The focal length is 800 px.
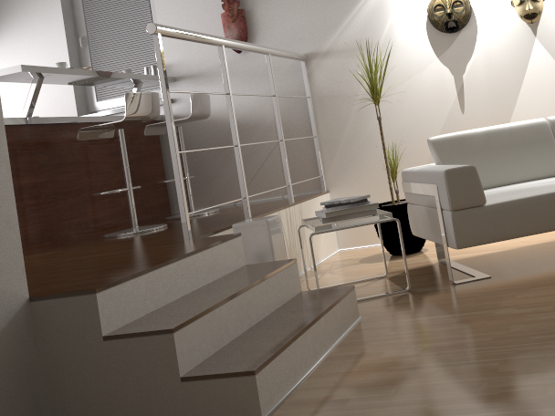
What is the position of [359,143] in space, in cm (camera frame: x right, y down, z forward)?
(61, -48, 589)

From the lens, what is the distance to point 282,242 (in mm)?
4079

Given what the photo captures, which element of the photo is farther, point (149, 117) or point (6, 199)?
point (149, 117)

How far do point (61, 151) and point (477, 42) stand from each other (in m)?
2.91

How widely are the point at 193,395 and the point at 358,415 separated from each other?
53 centimetres

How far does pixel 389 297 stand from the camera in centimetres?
397

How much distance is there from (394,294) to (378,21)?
8.11 ft

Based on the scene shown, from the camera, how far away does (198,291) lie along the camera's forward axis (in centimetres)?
324

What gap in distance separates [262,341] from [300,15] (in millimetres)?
3616

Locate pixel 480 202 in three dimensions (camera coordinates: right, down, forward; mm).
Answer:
(984, -23, 3841)

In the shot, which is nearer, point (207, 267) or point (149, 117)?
point (207, 267)

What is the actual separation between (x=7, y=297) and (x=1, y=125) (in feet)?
1.82

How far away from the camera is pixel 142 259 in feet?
11.0

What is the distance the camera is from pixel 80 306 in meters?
2.69

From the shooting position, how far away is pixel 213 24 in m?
6.18

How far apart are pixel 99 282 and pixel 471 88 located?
11.6ft

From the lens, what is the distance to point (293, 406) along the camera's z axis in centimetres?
259

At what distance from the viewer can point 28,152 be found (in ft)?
16.0

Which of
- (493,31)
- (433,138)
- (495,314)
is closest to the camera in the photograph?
(495,314)

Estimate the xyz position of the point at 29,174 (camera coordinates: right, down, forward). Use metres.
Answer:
(-1.45, -0.21, 4.85)

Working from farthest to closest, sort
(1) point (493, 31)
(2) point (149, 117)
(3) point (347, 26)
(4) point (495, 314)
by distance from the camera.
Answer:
(3) point (347, 26) → (1) point (493, 31) → (2) point (149, 117) → (4) point (495, 314)

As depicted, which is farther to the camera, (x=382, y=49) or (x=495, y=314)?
(x=382, y=49)

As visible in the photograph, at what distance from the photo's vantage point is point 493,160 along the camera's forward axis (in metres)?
4.47
